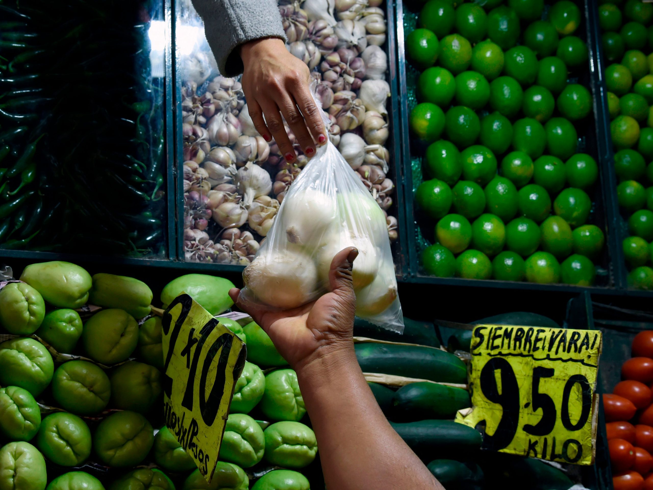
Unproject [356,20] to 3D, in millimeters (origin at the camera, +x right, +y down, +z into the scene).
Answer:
(145, -1067, 2520)

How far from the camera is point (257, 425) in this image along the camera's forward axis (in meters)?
1.54

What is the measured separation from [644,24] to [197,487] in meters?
3.54

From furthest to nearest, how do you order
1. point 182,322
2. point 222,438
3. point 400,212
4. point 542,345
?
point 400,212, point 542,345, point 182,322, point 222,438

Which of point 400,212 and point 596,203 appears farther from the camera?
point 596,203

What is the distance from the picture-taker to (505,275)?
248 centimetres

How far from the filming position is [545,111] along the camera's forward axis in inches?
109

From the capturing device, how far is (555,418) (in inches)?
75.9

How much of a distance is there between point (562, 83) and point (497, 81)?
1.33ft

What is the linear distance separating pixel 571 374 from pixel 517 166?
3.59ft

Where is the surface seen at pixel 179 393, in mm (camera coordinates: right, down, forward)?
(-374, 377, 1353)

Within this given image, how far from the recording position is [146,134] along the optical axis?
80.9 inches

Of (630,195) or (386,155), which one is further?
(630,195)

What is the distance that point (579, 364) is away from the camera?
196 centimetres

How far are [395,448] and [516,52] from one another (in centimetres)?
244

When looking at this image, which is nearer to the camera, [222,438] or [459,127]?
[222,438]

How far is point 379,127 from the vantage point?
7.87 feet

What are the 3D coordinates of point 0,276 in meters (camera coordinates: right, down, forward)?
(-0.96, 0.09, 1.57)

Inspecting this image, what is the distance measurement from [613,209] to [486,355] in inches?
48.1

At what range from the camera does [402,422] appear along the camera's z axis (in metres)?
1.94

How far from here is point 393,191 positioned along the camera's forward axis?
2.39 meters

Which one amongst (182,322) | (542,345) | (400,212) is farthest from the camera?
(400,212)

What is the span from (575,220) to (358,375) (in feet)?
6.66
